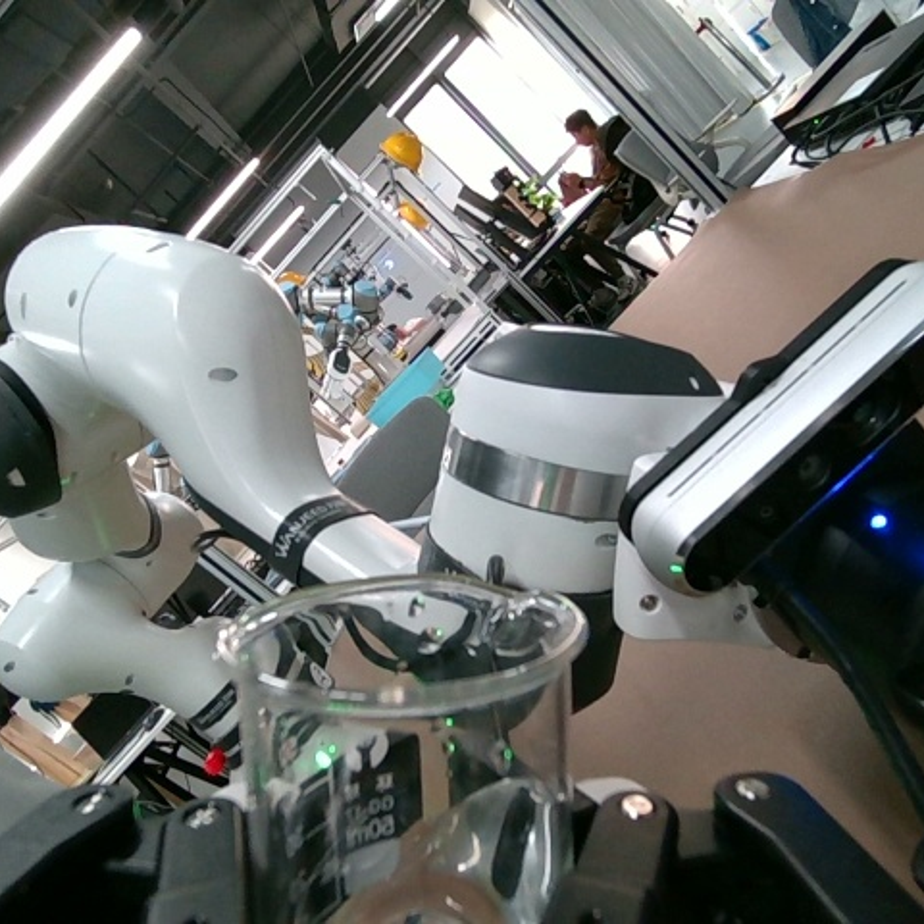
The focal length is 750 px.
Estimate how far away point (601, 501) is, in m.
0.255
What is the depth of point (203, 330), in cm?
39.2
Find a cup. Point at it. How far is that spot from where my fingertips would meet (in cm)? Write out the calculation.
Where the fingertips would meet: at (440, 736), depth ~ 16.4 cm
Cup: at (405, 701), depth ~ 9.4 cm
Forward = object depth - fingertip depth = 9.4 - 16.4 = -7.0 cm
Right of the fingertips ~ 0.0 cm
Down from the fingertips ~ -3.0 cm
Straight-line distance = sqrt(forward**2 + right**2 + down**2) = sqrt((-7.0)**2 + 0.0**2 + (-3.0)**2) = 7.6 cm
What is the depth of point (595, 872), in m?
0.099
